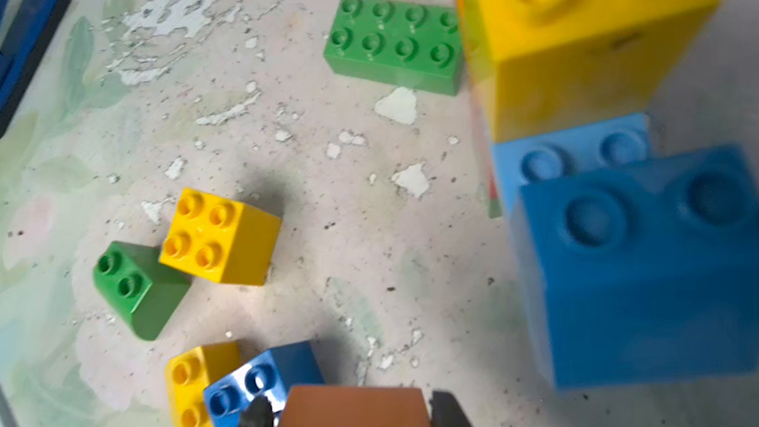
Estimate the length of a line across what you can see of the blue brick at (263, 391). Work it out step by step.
True size ~ 4.6 cm
Opposite edges: (213, 422), (315, 359)
Size in pixels = sqrt((315 - 213)**2 + (422 - 359)**2) = 120 px
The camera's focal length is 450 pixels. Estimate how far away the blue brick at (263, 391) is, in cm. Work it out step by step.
Depth = focal length * true size / size in pixels = 450 * 4.6 / 120 = 17.2 cm
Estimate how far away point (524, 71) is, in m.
0.073
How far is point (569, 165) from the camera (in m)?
0.093
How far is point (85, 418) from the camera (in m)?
0.226
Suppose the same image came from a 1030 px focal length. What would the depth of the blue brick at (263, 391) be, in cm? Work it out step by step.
Depth = focal length * true size / size in pixels = 1030 * 4.6 / 120 = 39.5 cm
